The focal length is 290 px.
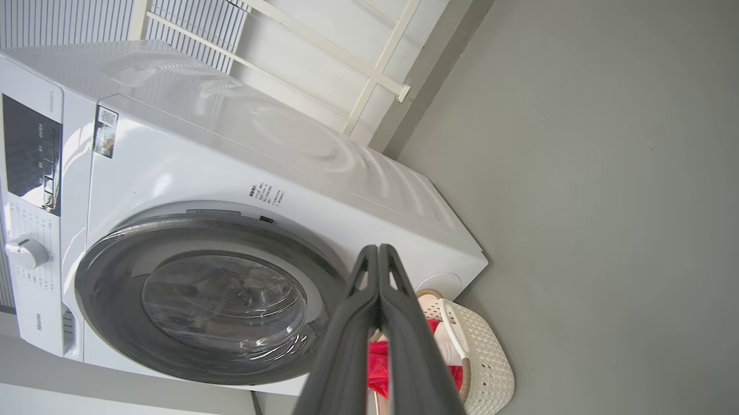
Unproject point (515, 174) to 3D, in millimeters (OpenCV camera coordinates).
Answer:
(308, -65, 592)

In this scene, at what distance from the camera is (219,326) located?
57.2 cm

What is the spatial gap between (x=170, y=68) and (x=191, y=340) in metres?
0.54

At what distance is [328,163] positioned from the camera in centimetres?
54.4

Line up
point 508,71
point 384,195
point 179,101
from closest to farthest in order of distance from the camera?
point 179,101 < point 384,195 < point 508,71

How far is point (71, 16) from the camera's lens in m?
0.90

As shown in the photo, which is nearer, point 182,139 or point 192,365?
point 182,139

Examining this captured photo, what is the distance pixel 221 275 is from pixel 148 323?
6.38 inches

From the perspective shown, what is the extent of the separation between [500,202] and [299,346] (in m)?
0.51

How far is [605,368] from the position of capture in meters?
0.34

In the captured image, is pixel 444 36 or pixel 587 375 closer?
pixel 587 375

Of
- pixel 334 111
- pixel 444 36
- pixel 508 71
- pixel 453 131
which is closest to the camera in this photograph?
pixel 508 71

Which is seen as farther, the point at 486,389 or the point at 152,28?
the point at 152,28

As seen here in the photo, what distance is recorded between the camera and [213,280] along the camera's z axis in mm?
511

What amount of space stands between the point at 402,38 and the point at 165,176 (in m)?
1.07

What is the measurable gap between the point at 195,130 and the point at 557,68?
0.69 meters

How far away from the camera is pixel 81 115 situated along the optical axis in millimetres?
334

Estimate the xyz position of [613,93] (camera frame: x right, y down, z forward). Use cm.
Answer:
(41.0, -18.8, 46.0)

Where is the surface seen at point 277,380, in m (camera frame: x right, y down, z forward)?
(-0.196, 0.380, 0.611)

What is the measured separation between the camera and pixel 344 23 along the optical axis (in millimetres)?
1047

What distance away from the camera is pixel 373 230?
0.47 meters

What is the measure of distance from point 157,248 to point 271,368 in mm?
348

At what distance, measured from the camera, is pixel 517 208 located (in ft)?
1.84
